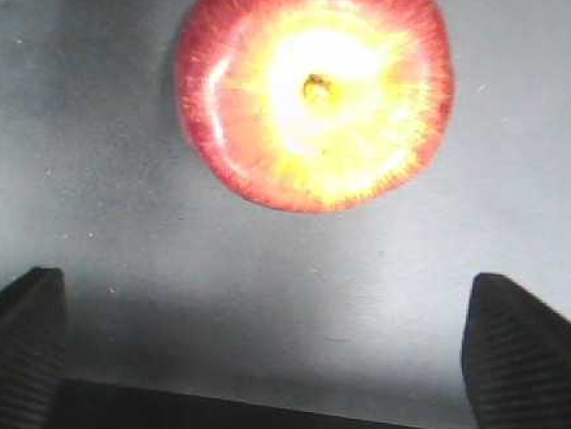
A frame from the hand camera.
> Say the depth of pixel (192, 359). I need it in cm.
about 24.8cm
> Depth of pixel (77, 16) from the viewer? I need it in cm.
about 21.4cm
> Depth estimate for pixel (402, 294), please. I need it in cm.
about 24.5cm
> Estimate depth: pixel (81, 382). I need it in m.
about 0.247m
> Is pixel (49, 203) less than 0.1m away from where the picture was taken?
no
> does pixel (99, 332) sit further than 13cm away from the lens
yes
